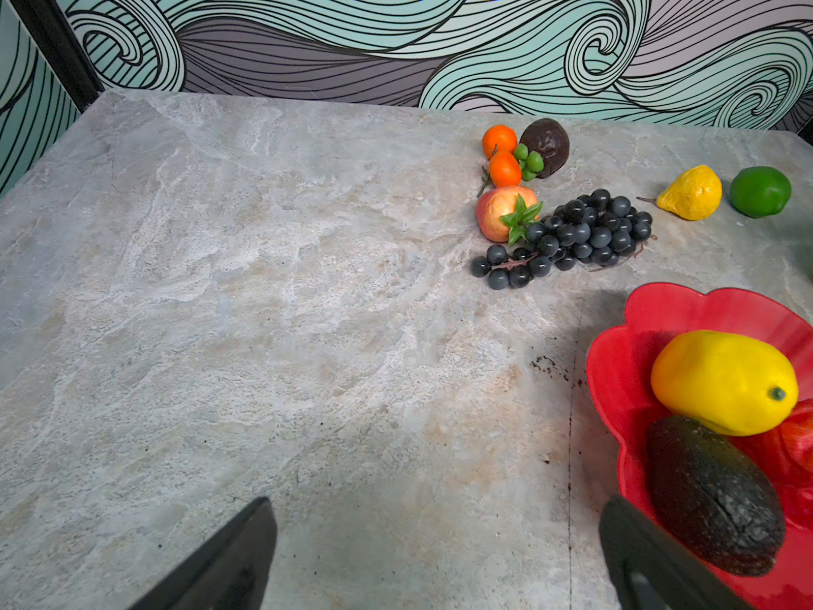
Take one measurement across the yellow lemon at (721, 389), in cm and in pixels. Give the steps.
Actual size ≈ 5.9 cm
Edges: (705, 424), (746, 336)
Size in pixels = √((746 - 705)² + (424 - 336)²) = 97 px
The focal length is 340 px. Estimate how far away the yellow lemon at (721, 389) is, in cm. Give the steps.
Distance = focal length × actual size / size in pixels = 340 × 5.9 / 97 = 20.7 cm
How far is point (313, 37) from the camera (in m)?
0.464
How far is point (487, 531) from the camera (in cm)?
20.6
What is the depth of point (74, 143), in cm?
37.4
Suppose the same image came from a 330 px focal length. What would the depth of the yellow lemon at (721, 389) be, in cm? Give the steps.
Distance = focal length × actual size / size in pixels = 330 × 5.9 / 97 = 20.1 cm
